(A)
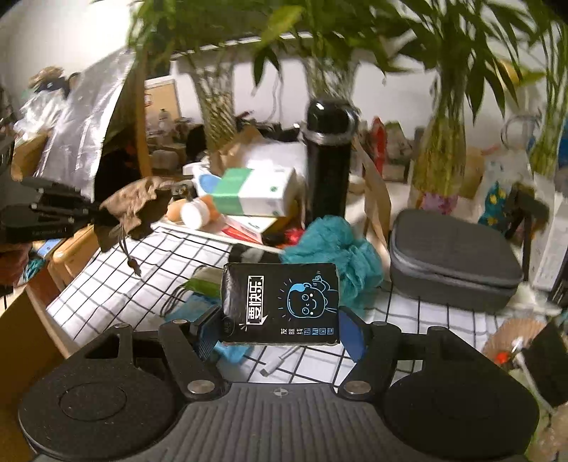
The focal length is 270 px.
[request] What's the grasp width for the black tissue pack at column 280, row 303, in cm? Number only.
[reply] 4.2
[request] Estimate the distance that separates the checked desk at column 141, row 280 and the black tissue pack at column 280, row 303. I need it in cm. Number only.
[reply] 36.6
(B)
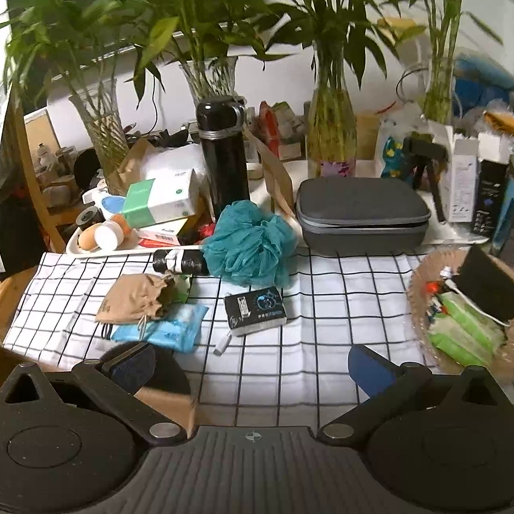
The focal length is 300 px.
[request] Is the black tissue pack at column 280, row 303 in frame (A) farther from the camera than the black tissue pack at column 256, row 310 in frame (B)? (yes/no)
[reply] No
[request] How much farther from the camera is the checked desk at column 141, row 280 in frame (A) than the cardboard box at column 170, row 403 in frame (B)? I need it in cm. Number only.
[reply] 24.6
